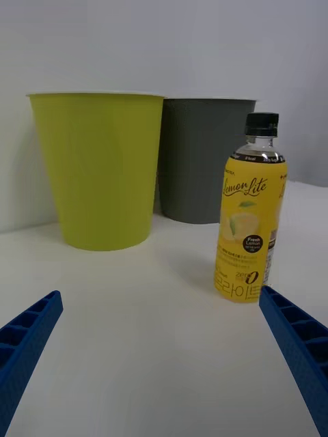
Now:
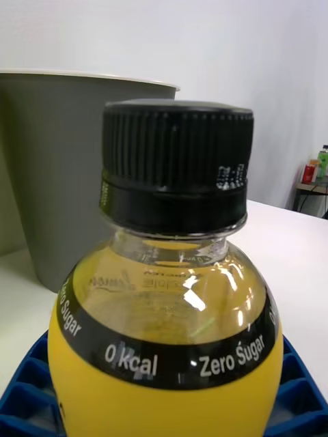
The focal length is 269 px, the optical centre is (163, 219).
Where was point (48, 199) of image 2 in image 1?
[182, 162]
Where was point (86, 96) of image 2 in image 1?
[210, 107]
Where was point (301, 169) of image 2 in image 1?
out of view
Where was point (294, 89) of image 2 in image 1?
out of view
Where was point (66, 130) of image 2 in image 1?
[198, 124]
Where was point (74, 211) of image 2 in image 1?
[195, 169]
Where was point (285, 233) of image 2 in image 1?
out of view
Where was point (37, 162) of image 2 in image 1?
[179, 142]
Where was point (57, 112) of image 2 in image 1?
[194, 116]
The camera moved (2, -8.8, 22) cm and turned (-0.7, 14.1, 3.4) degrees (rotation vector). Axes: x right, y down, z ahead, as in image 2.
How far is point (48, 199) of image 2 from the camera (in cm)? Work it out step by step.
Same point in image 1: (182, 162)
Lens distortion: small
Corrected for the turn = (182, 162) rotated by (0.7, -14.1, -3.4) degrees = (112, 159)
Disparity in x = 112 − 48 = 64 px
Pixels from centre = 112 − 163 = -51 px
Depth = (focal length × move right − pixels from centre × move ahead) ÷ disparity = (269 × 2 − (-51) × 22) ÷ 64 = (538 − (-1122)) ÷ 64 = 1660 ÷ 64 = 25.9 cm
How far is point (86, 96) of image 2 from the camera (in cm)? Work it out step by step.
Same point in image 1: (210, 107)
Lens distortion: small
Corrected for the turn = (210, 107) rotated by (0.7, -14.1, -3.4) degrees = (137, 104)
Disparity in x = 137 − 86 = 51 px
Pixels from centre = 137 − 163 = -26 px
Depth = (focal length × move right − pixels from centre × move ahead) ÷ disparity = (269 × 2 − (-26) × 22) ÷ 51 = (538 − (-572)) ÷ 51 = 1110 ÷ 51 = 21.8 cm
